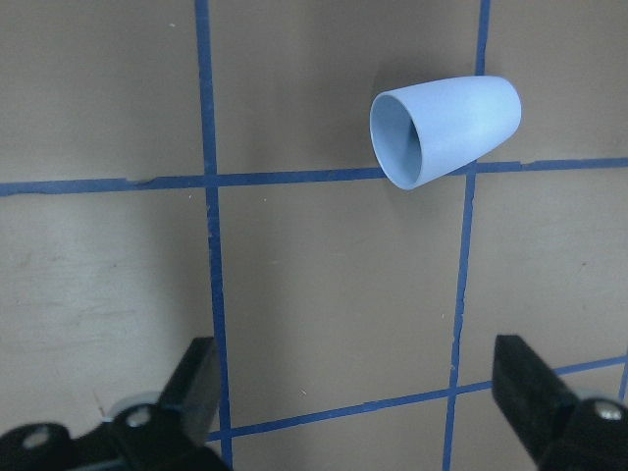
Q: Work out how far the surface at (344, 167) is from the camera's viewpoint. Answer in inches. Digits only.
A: 15.7
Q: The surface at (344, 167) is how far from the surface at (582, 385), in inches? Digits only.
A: 16.0
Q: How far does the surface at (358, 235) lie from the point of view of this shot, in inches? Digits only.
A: 16.5
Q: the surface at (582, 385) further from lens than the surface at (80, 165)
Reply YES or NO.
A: YES
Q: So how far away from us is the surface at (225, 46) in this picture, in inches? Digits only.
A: 13.7
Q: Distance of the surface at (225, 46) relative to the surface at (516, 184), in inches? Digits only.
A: 11.8
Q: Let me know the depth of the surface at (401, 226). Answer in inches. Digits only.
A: 16.9
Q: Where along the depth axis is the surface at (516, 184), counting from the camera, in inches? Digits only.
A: 17.8
